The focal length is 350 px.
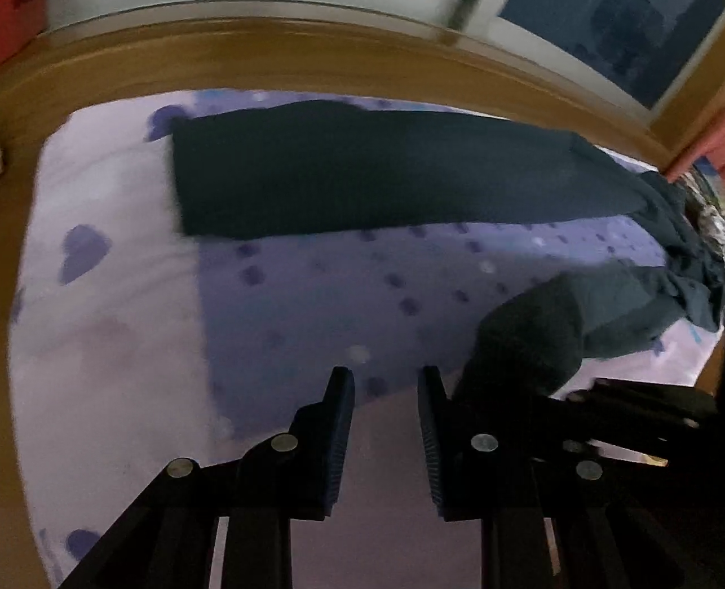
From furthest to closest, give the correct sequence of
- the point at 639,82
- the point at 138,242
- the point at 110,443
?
the point at 639,82, the point at 138,242, the point at 110,443

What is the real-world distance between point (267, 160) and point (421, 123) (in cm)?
16.5

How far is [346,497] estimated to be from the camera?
14.4 centimetres

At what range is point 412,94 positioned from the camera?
31.7 centimetres

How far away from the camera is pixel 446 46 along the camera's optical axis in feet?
0.94

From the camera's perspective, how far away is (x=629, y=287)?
9.70 inches

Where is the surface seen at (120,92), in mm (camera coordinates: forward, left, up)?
(200, 204, 165)

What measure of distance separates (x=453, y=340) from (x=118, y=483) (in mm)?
202

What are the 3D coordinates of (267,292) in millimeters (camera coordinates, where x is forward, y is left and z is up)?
(185, 52, 1)

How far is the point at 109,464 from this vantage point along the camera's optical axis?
12.0 centimetres

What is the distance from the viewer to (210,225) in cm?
19.2

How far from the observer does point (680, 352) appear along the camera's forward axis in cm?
28.0

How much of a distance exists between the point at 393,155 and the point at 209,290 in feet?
0.59

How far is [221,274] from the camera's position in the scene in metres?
0.18

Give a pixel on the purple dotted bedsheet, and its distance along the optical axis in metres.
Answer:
(333, 292), 0.197 metres

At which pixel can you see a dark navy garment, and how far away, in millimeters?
[388, 173], 257 millimeters

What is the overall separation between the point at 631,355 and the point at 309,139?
1.106ft

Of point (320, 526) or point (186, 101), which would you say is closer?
point (320, 526)

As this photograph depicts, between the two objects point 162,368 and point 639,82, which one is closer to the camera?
point 162,368
